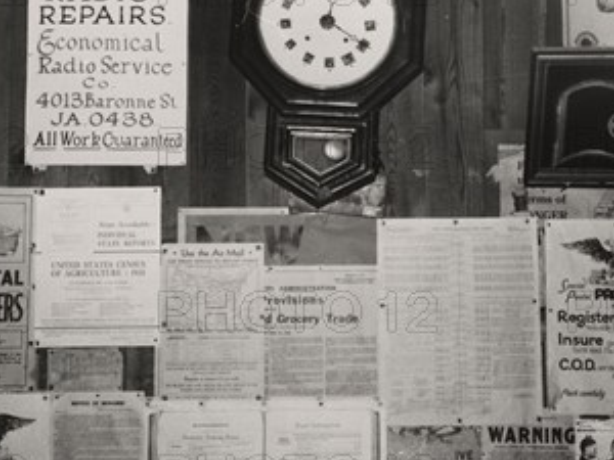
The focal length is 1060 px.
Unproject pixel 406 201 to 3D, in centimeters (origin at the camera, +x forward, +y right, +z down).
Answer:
(333, 31, -9)

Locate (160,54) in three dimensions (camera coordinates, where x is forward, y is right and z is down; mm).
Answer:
(3389, -463, -559)

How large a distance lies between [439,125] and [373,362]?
77 cm

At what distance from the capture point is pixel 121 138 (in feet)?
11.0

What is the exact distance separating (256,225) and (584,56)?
1121mm

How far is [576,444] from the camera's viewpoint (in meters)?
3.24

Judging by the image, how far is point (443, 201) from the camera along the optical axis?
131 inches

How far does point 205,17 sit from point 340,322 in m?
1.06

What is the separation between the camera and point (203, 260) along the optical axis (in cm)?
334

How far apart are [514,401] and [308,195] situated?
90 cm

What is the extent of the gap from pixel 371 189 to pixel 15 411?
130cm

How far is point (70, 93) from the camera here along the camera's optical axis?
11.1 feet

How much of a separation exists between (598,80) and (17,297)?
1.90m

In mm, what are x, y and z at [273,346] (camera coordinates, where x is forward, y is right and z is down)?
(3317, -104, 361)

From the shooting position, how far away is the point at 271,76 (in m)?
3.36

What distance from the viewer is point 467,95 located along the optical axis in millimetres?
3353

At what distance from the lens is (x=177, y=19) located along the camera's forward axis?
3.39 meters

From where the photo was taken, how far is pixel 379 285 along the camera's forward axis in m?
3.30
